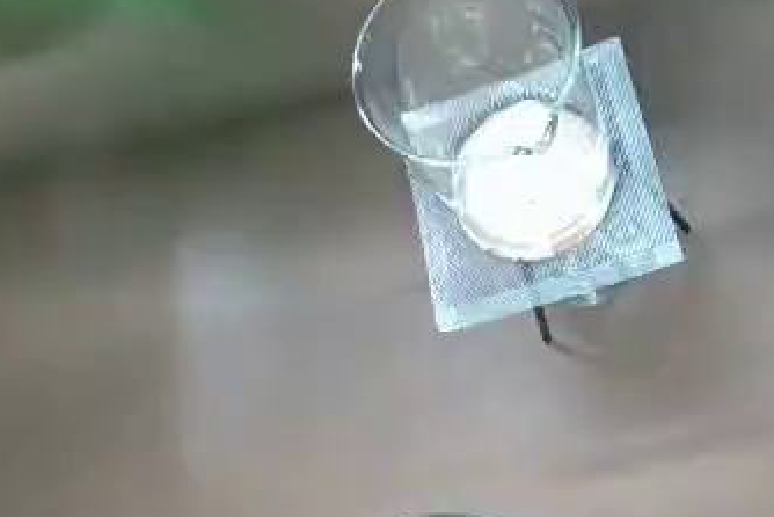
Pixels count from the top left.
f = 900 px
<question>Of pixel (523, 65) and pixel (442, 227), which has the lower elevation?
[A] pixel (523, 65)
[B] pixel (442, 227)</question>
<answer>B</answer>
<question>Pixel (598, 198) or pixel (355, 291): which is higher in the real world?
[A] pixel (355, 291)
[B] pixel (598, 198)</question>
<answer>B</answer>
